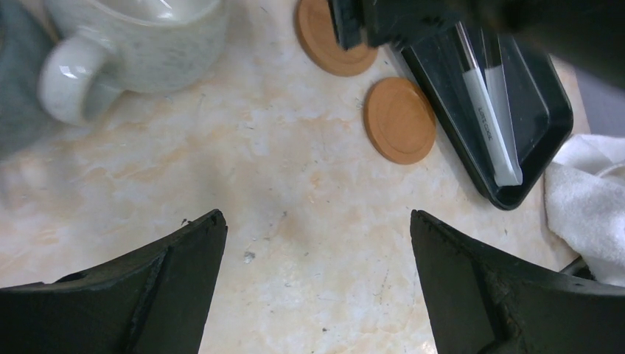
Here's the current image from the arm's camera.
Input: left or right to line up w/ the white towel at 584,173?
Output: I'm going with right.
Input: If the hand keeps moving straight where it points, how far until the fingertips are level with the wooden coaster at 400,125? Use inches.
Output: About 6.5 in.
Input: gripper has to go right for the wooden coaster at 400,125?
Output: Yes
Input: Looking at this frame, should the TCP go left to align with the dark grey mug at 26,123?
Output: Yes
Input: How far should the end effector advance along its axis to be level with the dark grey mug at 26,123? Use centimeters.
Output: Something like 3.3 cm.
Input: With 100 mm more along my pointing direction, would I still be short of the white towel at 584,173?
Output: Yes
